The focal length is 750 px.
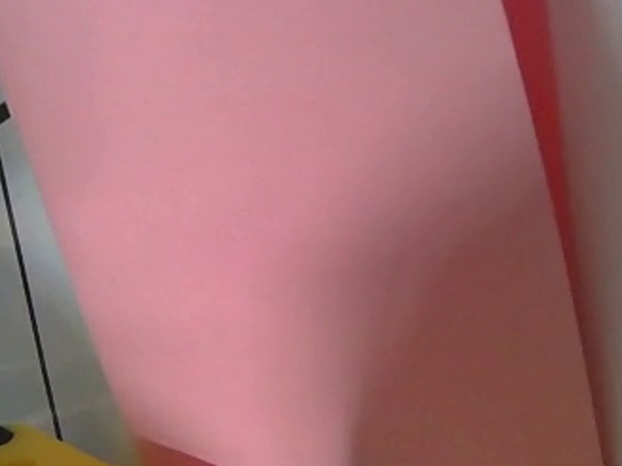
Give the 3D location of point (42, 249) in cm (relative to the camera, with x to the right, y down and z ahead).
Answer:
(-6.0, 0.4, 16.9)

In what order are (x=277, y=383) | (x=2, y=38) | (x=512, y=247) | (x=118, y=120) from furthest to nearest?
(x=2, y=38)
(x=118, y=120)
(x=277, y=383)
(x=512, y=247)

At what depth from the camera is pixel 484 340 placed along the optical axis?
0.074 meters

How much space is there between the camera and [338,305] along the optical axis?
0.296 ft

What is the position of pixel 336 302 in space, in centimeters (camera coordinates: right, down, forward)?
(0.3, 0.8, 9.0)

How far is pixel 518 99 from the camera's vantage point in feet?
0.219

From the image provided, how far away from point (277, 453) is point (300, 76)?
0.054m

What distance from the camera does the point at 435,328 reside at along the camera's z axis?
0.079m

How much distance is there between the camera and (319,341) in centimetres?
9.4

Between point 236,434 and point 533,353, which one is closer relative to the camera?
point 533,353

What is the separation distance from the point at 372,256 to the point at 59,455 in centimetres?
8.7

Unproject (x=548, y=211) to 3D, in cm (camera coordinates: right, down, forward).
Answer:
(2.1, -0.2, 6.7)

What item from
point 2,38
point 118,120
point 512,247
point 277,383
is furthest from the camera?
point 2,38

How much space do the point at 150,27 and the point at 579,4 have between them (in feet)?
0.225

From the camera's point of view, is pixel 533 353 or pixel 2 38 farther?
pixel 2 38

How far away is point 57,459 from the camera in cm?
13.9

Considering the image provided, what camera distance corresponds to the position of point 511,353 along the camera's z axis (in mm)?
72

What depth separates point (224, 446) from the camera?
118 mm

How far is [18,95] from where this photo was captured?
159 millimetres

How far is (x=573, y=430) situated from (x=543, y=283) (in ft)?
0.046
